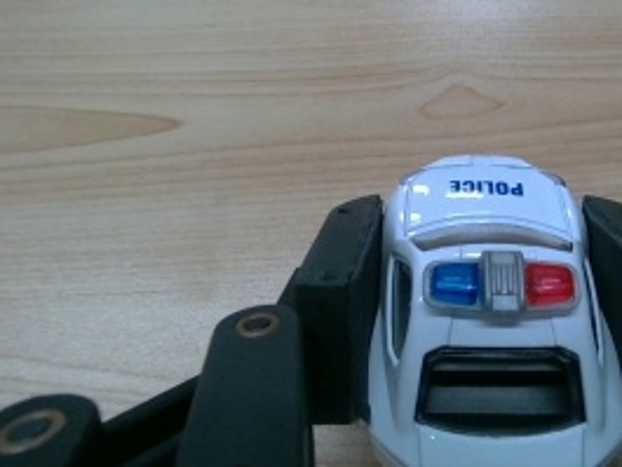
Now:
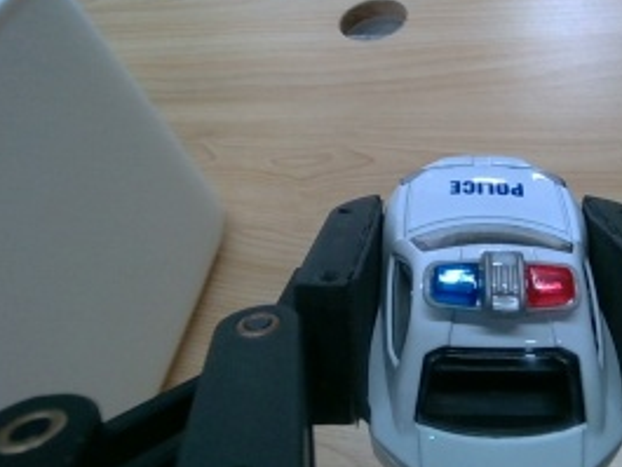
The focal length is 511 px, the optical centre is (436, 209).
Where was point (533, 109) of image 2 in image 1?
[267, 12]
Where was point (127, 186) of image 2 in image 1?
out of view
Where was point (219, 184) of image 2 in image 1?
out of view
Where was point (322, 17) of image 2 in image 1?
out of view
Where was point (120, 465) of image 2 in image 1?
on the gripper
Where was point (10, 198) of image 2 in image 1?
out of view
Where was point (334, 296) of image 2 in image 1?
on the gripper
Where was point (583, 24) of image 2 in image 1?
out of view
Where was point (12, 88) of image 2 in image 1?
out of view
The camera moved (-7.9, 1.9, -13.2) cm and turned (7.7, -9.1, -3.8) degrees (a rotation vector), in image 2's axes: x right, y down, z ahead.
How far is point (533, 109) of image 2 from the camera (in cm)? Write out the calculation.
Same point in image 1: (267, 12)
Lens distortion: small
Corrected for the turn = (267, 12) rotated by (-7.7, 9.1, 3.8) degrees = (368, 86)
Disparity in x = 368 - 533 = -165 px
Pixels from centre = 368 - 436 = -68 px
Depth = (focal length × move right - pixels from centre × move ahead) / disparity = (511 × (-7.9) - (-68) × (-13.2)) / (-165) = (-4036.9 - 897.6) / (-165) = -4934.5 / (-165) = 29.9 cm
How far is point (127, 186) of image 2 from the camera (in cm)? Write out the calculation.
Same point in image 1: out of view, so can't triangulate
Depth ≈ 19.2 cm
